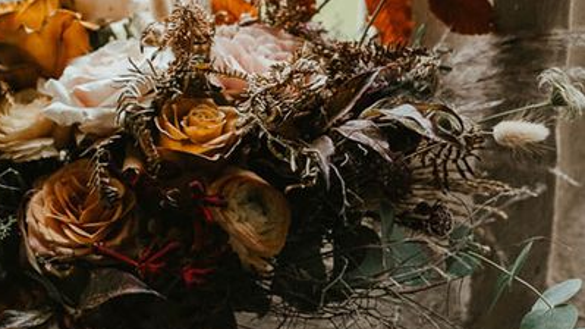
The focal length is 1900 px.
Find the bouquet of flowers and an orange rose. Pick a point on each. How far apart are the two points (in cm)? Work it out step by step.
Bouquet of flowers: at (147, 159), depth ≈ 94.8 cm
Orange rose: at (75, 218), depth ≈ 94.0 cm
Offset in the image plane ≈ 4.6 cm
Depth offset = 94.8 - 94.0 = 0.8 cm
Total distance = √(offset in the image plane² + depth offset²) = √(4.6² + 0.8²) = 4.7 cm
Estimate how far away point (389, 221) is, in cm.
94.7
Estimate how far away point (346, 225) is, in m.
0.94
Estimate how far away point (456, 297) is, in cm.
116.9
